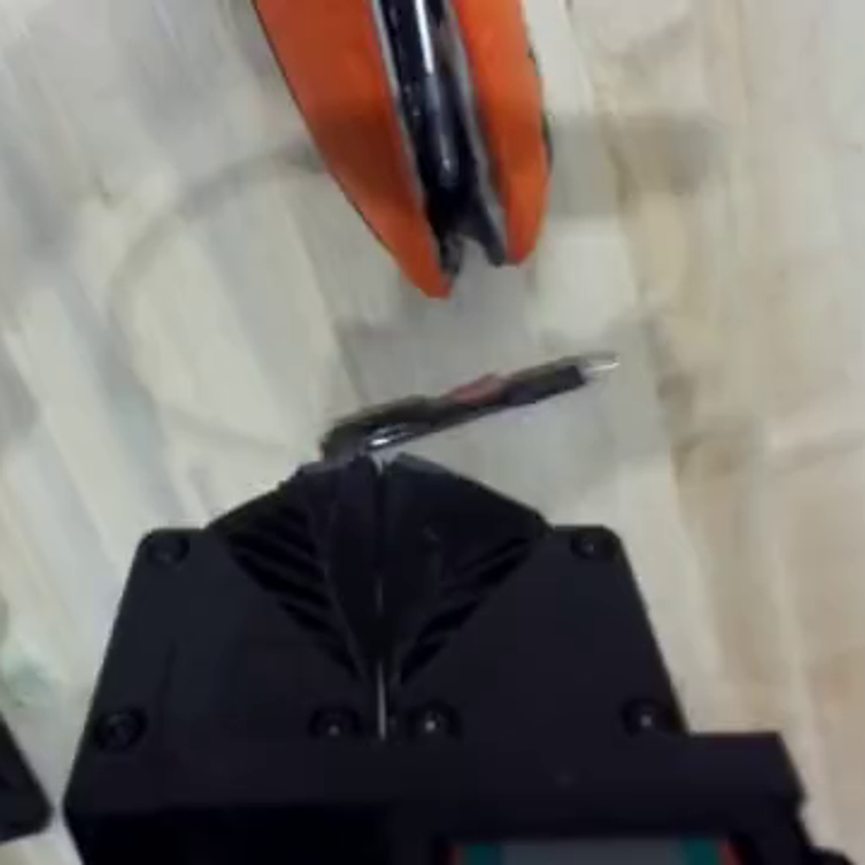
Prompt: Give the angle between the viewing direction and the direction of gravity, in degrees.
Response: 22°

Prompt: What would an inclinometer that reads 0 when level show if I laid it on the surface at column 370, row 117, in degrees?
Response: 43°

